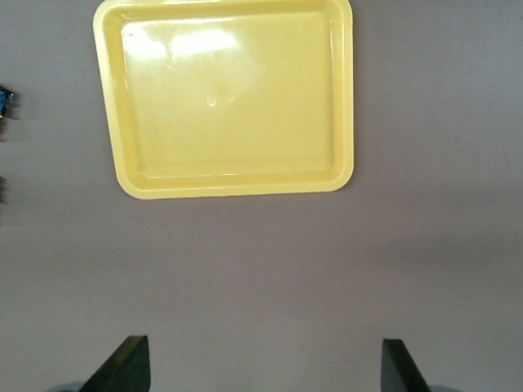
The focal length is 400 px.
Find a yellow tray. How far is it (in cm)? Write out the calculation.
Position in the image: (227, 85)
Endpoints: (105, 98), (352, 87)
Size in pixels = √((352 - 105)² + (98 - 87)²) = 247 px
True size ≈ 33.4 cm
Depth = focal length · true size / size in pixels = 400 · 33.4 / 247 = 54.1 cm
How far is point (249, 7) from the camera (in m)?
0.516
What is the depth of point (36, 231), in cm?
60.9
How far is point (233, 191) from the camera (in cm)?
56.3
